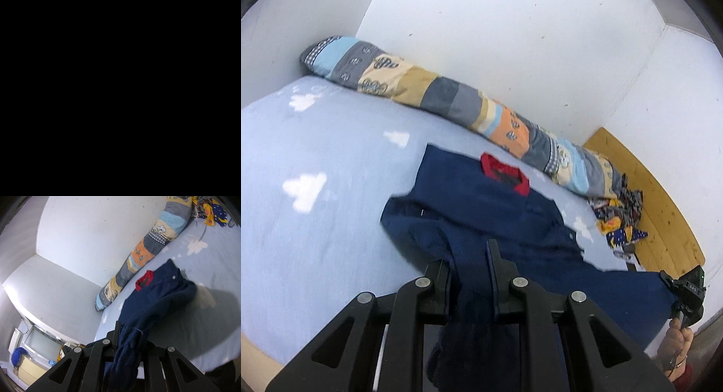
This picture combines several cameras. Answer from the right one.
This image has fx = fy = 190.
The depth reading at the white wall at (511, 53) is 92.5cm.
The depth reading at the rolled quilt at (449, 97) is 61.8cm.
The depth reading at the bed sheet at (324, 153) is 29.7cm.
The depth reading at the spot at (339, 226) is 23.8cm.
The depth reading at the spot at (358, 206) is 28.0cm.
